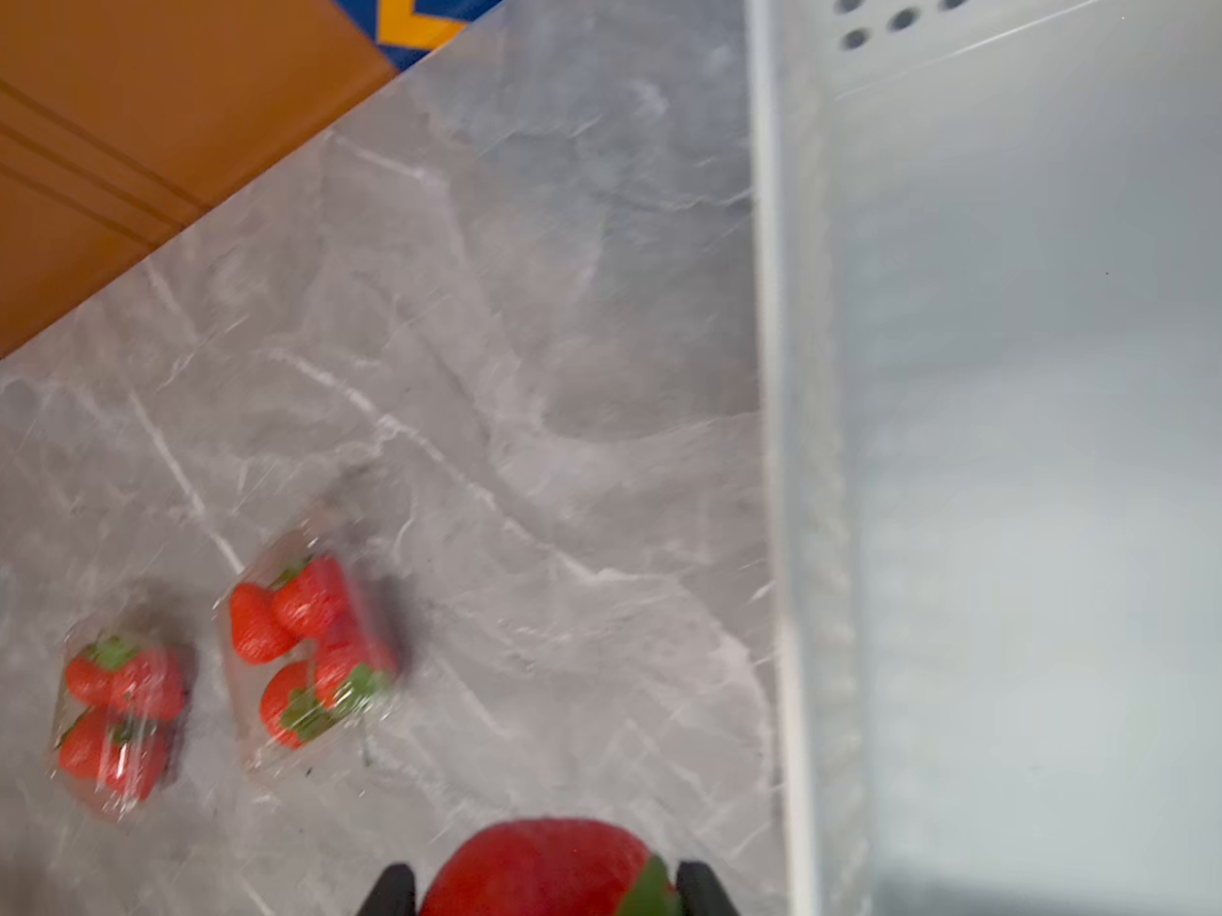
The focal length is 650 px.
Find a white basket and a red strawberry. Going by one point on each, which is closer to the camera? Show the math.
White basket: at (1133, 252), depth ≈ 19.7 cm
Red strawberry: at (266, 640), depth ≈ 33.6 cm
Depths: 19.7 < 33.6
Answer: white basket
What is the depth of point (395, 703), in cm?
32.6
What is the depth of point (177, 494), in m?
0.455
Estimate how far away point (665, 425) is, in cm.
27.1
